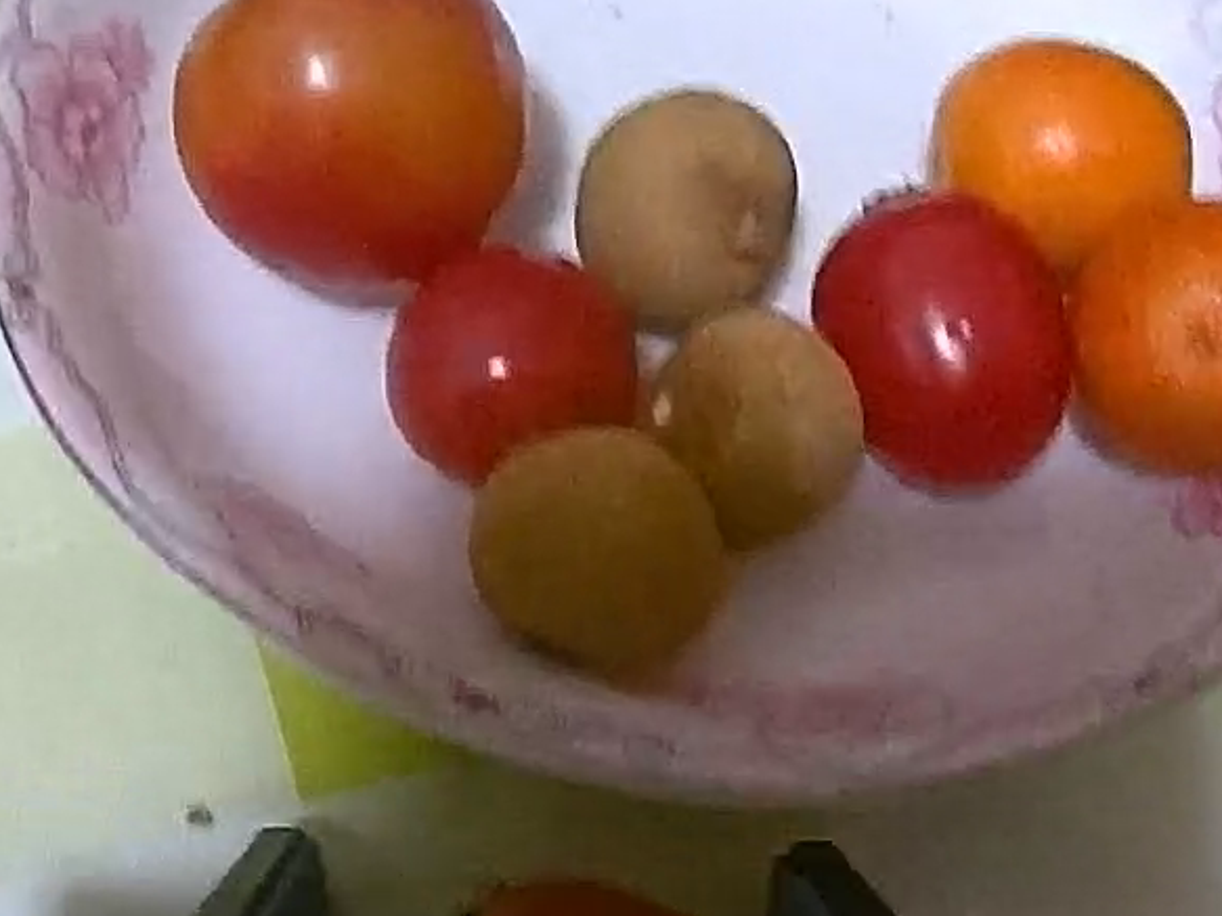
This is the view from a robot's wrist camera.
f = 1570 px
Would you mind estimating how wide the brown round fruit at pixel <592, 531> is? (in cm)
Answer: 2.6 cm
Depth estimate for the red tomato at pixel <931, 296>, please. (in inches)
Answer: 6.8 in
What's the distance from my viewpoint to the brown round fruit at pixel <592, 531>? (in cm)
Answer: 15.6 cm
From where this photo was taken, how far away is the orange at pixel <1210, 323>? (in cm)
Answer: 16.3 cm
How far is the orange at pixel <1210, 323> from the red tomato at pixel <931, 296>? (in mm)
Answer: 32 mm
